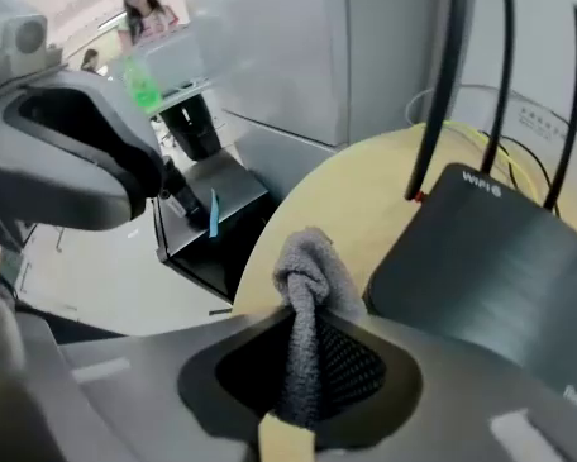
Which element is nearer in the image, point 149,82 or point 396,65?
point 396,65

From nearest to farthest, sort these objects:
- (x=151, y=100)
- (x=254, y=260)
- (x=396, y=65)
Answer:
(x=254, y=260) → (x=396, y=65) → (x=151, y=100)

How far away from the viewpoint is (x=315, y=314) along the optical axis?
0.339ft

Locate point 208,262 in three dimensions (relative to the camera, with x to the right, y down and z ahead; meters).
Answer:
(-0.259, 0.104, 0.595)

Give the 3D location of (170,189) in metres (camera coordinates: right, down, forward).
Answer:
(-0.333, -0.112, 0.485)

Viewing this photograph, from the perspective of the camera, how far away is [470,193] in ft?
0.378

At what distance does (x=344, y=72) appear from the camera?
218 mm

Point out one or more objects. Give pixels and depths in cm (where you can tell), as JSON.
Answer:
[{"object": "router", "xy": [509, 274]}, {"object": "grey cloth", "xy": [303, 299], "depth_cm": 10.7}]

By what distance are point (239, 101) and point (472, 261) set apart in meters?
0.573

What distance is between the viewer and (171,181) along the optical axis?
18.77 inches

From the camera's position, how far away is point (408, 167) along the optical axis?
0.616ft

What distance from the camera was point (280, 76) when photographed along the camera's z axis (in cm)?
28.1

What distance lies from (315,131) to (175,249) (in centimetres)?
47.9

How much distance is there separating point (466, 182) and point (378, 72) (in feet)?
0.890

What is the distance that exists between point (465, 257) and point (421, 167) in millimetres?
73

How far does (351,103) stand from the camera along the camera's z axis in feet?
0.860

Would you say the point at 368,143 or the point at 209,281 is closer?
the point at 368,143

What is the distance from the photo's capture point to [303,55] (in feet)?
0.710
